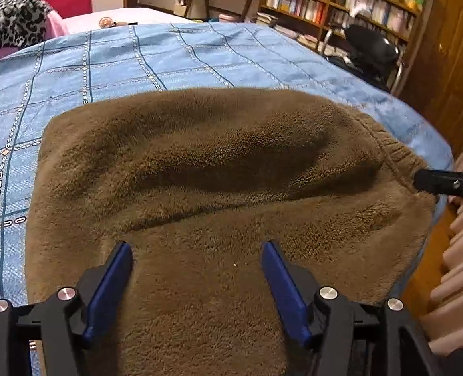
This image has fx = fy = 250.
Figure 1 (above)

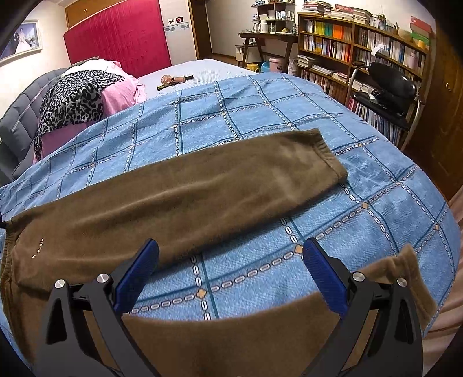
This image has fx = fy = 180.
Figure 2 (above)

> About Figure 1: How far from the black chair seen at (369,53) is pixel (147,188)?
~183.6 cm
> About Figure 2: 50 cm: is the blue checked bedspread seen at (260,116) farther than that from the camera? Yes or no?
no
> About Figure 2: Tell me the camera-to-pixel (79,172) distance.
35.5 cm.
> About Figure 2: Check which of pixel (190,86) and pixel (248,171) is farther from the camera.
Pixel (190,86) is the farther one.
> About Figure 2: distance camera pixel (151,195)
It's 26.9 cm away.
